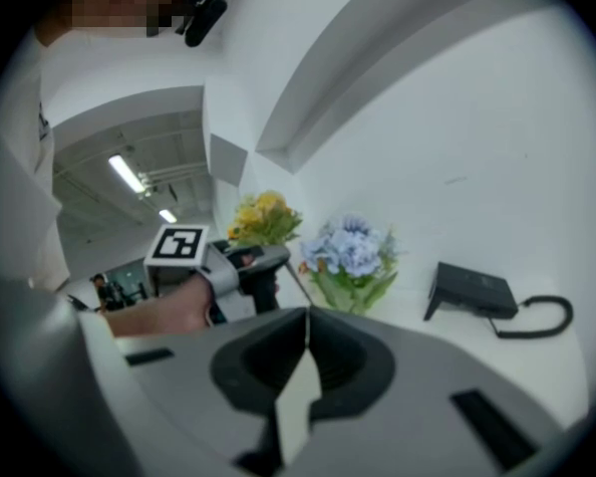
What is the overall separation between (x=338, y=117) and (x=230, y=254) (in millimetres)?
529

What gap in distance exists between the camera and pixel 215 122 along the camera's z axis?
56.8cm

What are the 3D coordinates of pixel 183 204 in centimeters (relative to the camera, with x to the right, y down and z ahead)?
(-326.3, -93.4, 366.3)

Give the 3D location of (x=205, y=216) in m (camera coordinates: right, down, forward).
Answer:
(-3.352, -0.771, 4.965)

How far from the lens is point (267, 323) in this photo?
79 millimetres

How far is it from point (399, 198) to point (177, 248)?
0.472 meters

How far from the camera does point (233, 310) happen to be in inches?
5.74

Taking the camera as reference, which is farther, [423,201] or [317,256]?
[423,201]

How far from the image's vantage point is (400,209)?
14.07 inches

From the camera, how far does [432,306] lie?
23.4 cm

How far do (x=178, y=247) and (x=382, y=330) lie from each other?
0.199 metres

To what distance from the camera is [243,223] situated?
0.274m

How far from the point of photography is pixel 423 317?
0.261 meters

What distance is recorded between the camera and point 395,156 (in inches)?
12.56

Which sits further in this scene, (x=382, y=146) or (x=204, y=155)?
(x=204, y=155)

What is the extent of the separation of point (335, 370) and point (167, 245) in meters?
0.197

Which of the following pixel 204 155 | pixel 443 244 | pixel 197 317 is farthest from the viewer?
pixel 204 155

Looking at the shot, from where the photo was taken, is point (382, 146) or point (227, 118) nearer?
point (382, 146)

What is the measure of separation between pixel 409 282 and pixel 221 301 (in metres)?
0.490

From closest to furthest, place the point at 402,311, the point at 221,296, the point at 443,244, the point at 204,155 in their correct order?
the point at 221,296 → the point at 443,244 → the point at 402,311 → the point at 204,155

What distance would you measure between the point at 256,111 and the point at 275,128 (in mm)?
134

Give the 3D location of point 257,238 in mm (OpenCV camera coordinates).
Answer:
(-74, 0, 272)

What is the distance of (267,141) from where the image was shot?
601 millimetres
